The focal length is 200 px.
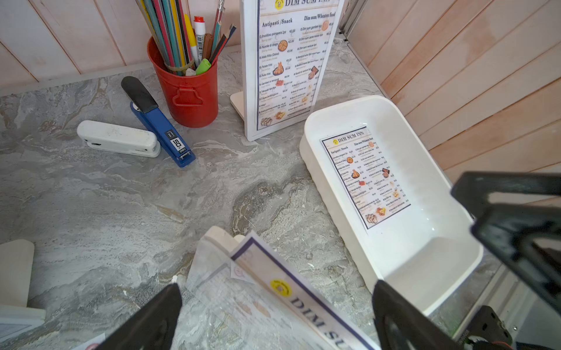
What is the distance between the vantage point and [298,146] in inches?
16.10

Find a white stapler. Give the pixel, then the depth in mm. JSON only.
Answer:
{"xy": [118, 138], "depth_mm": 293}

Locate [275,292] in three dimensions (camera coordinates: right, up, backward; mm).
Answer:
(0, -63, -116)

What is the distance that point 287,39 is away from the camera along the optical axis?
27.7 centimetres

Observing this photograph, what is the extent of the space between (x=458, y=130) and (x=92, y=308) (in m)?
0.787

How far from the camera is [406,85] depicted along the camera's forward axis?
1.807 ft

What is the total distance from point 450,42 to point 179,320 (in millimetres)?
733

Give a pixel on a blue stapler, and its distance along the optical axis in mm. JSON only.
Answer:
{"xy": [161, 123], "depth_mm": 309}

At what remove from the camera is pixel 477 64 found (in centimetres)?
42.7

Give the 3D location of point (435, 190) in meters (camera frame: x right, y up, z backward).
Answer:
(0.322, -0.022, -0.395)

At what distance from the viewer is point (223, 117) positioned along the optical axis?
389 millimetres

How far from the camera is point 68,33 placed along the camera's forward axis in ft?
1.038

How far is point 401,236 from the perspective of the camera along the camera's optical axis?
398mm

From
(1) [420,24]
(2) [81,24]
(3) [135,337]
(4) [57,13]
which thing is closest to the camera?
(3) [135,337]

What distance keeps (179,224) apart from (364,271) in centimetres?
30.7

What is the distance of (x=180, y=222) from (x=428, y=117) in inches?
25.64

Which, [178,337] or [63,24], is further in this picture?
[63,24]

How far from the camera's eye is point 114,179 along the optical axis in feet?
1.009

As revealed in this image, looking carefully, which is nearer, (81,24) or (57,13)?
(57,13)

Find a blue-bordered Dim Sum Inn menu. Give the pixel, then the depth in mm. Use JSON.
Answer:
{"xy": [291, 296], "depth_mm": 111}
